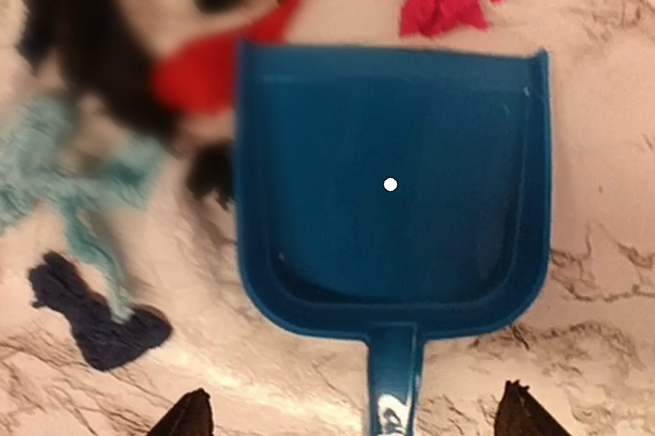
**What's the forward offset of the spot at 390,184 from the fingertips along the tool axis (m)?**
0.111 metres

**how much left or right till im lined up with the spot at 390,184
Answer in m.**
right 0.016 metres

